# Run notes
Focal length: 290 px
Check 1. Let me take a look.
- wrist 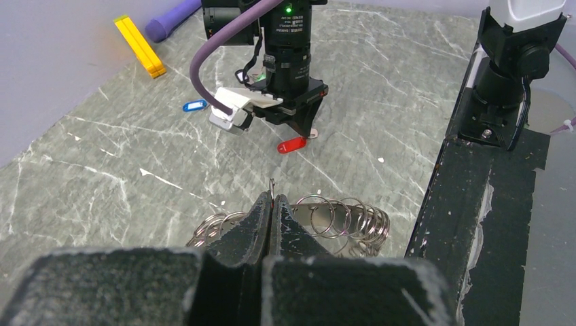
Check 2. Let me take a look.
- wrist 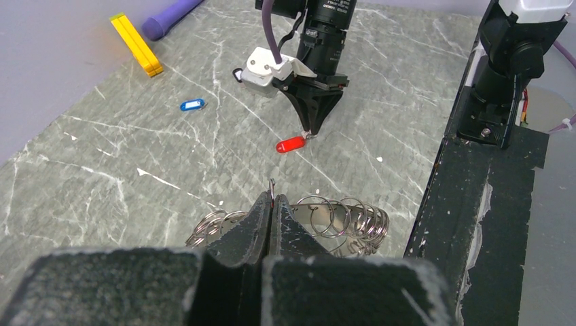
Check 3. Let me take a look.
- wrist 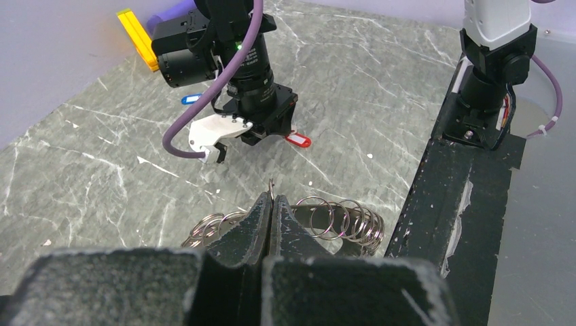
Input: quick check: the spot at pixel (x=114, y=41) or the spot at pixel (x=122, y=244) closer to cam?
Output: The spot at pixel (x=122, y=244) is the nearer one.
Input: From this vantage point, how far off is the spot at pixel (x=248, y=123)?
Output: Depth: 382 millimetres.
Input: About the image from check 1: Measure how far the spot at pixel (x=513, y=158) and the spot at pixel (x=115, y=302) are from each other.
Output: Estimated: 502 millimetres.
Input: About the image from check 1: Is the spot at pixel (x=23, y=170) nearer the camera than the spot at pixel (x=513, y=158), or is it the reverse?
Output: The spot at pixel (x=513, y=158) sits closer.
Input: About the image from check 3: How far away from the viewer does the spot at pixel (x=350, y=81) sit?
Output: Maybe 579 millimetres.
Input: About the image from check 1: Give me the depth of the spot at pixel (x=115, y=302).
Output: I'd estimate 30 millimetres.
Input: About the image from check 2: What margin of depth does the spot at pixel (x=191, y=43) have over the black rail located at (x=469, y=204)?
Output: Just about 322 millimetres.
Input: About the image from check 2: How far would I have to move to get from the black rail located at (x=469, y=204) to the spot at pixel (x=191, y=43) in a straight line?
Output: Approximately 662 millimetres.
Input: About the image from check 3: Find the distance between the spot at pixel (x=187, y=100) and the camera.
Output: 586 millimetres.
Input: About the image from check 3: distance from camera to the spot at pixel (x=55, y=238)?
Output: 433 millimetres.
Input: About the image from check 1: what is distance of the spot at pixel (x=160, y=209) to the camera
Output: 447 millimetres, roughly.
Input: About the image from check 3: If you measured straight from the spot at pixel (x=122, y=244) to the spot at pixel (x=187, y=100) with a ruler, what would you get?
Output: Roughly 297 millimetres in a straight line.
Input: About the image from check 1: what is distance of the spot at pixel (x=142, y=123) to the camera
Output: About 568 millimetres from the camera.
